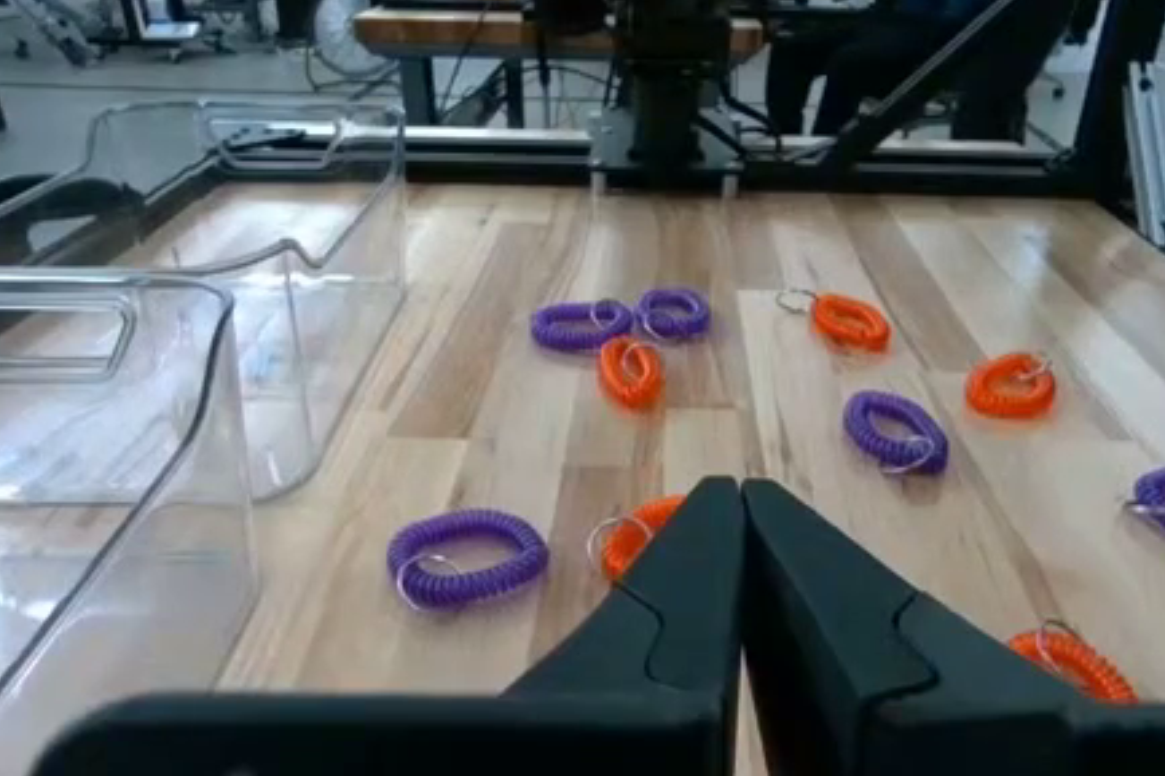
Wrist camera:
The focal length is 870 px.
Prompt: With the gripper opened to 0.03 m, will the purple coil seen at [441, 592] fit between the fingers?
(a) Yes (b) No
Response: b

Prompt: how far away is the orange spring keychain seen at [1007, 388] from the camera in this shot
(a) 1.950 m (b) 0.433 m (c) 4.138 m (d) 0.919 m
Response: b

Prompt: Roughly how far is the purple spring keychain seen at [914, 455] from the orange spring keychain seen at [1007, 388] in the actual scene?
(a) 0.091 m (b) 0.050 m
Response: a

